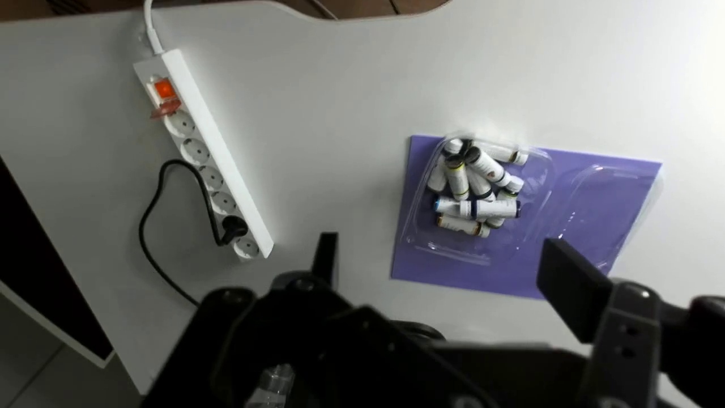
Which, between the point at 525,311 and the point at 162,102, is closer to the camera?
the point at 162,102

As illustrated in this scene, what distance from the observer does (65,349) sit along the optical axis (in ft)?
4.570

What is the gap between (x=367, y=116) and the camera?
1.839 ft

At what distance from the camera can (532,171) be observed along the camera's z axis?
0.572 m

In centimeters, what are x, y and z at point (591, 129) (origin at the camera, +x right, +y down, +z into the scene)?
(29.3, -9.9, 53.9)

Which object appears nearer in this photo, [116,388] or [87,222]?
[87,222]

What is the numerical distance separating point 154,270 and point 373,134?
0.487 m

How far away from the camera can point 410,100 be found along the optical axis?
0.543 metres

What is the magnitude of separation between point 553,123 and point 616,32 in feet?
0.393

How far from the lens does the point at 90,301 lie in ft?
2.727

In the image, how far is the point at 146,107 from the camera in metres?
0.587

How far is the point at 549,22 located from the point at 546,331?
520 mm

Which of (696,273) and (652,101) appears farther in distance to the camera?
(696,273)

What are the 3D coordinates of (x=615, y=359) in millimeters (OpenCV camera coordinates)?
(50, 31, 83)

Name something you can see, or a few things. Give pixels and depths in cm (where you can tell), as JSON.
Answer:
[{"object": "black cable", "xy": [141, 228]}, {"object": "purple sheet", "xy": [464, 272], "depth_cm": 67.8}, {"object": "black plug", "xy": [233, 228], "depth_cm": 61.9}]

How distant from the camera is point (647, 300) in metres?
0.114

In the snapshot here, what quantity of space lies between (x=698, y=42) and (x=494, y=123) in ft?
0.773

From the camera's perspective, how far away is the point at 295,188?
0.632 m
